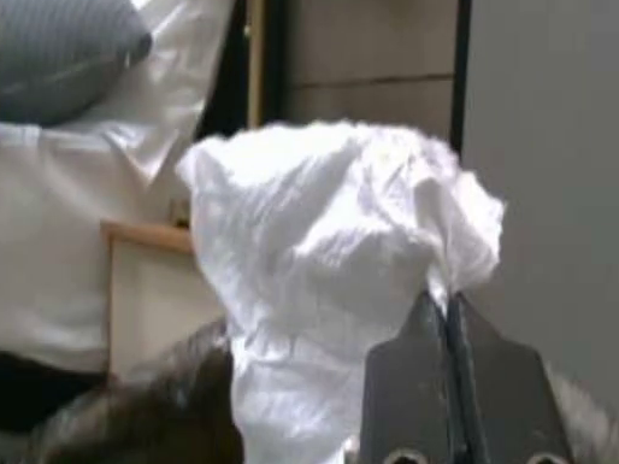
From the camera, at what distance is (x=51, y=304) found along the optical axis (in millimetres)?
809

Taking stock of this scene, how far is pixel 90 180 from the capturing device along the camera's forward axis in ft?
2.76

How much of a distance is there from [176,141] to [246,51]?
206 mm

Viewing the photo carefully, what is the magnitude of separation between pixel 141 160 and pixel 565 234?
574 mm

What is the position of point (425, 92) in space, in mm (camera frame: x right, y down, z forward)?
(165, -146, 828)

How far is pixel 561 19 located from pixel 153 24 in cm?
59.9

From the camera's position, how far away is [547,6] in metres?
0.69

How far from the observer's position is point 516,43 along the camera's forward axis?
719 mm

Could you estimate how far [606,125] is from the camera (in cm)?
63.3

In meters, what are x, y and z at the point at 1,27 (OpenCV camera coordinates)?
(-0.377, -0.187, 0.802)

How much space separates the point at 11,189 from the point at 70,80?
0.15 meters

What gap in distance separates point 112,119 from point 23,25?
5.20 inches

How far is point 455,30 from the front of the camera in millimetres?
789

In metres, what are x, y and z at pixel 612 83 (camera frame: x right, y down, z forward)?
(0.339, -0.125, 0.628)

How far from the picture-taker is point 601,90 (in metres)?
0.64

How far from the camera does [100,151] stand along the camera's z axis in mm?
846

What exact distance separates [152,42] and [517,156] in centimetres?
52.8

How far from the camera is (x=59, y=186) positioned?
81.7 centimetres
